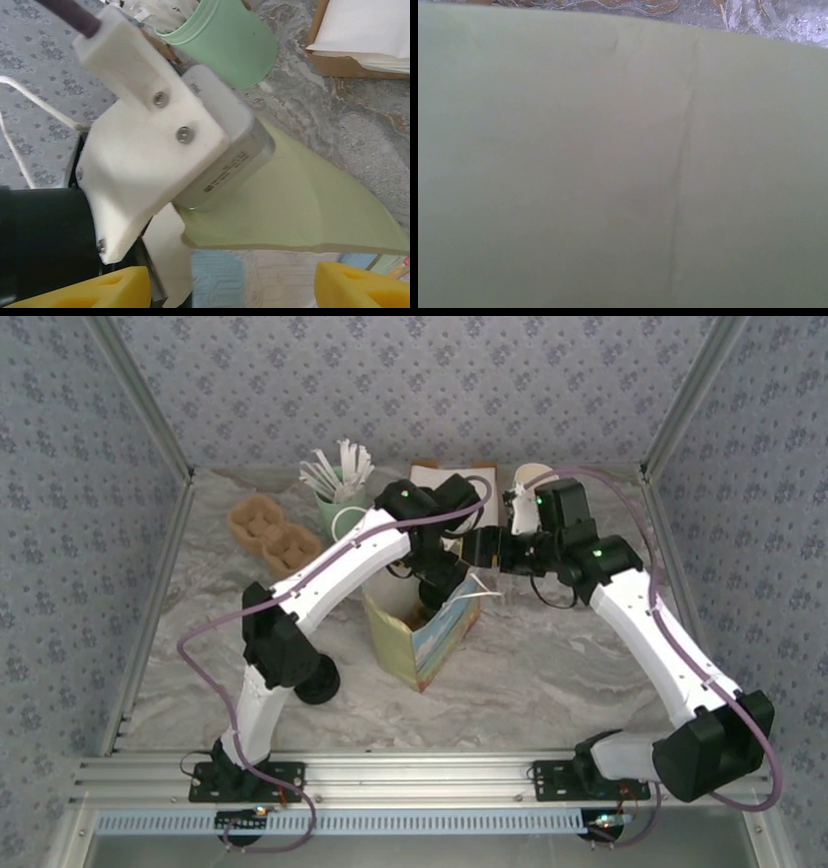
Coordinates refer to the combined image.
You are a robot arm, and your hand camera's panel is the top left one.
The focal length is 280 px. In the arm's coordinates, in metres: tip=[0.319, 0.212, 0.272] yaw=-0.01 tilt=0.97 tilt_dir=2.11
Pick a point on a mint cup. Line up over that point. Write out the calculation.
Mint cup: pixel (227, 35)
Spot straight below the gripper: (382, 268)
Error right in the picture: about -0.106 m
Error up in the picture: about 0.286 m
Picture right, in the arm's axes = (cos(yaw), sin(yaw)) = (cos(-0.01), sin(-0.01)) = (1.000, -0.010)
Picture up, in the arm's axes = (-sin(yaw), cos(yaw)) = (0.010, 1.000)
Move = error right * picture right + error up * picture up = -0.106 * (1.000, -0.010) + 0.286 * (0.010, 1.000) = (-0.103, 0.287) m
New position = tip + move = (0.319, 0.212) + (-0.103, 0.287) = (0.216, 0.499) m
Distance to move = sqrt((-0.103)^2 + 0.287^2) = 0.305 m
Already lined up (within 0.02 m)? 0.305 >= 0.02, so no
